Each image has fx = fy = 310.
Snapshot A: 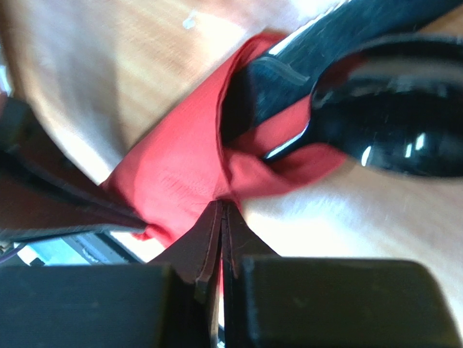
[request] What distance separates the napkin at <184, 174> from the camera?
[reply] 13.8 cm
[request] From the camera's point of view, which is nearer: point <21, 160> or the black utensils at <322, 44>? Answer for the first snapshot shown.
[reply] the black utensils at <322, 44>
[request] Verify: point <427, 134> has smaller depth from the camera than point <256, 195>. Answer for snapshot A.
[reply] yes
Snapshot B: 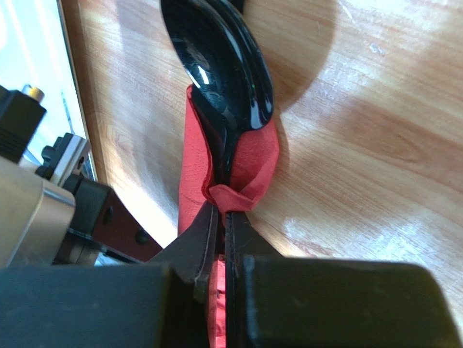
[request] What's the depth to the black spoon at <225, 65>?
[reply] 9.8 cm
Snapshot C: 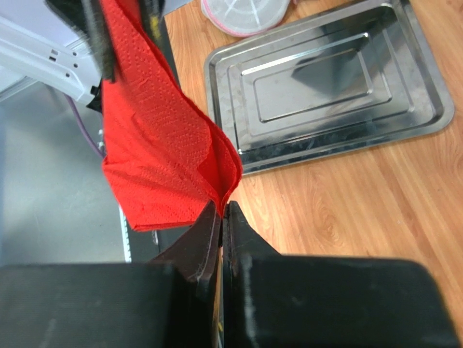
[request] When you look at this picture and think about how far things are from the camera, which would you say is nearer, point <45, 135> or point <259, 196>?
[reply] point <259, 196>
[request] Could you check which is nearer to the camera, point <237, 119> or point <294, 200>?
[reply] point <294, 200>
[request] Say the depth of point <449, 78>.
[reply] 44.7 cm
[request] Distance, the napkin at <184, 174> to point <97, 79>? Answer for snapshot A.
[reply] 7.2 cm
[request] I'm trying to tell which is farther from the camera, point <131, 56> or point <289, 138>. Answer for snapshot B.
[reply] point <131, 56>
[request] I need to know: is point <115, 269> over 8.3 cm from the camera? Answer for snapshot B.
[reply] no
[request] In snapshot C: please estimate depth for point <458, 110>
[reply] 43.0 cm
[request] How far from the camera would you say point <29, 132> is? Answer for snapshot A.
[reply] 12.1 cm
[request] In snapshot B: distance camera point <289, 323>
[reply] 3.0 cm
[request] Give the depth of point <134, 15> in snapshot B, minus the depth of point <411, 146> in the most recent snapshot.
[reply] -31.1 cm
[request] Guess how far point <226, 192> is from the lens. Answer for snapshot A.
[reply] 12.9 cm
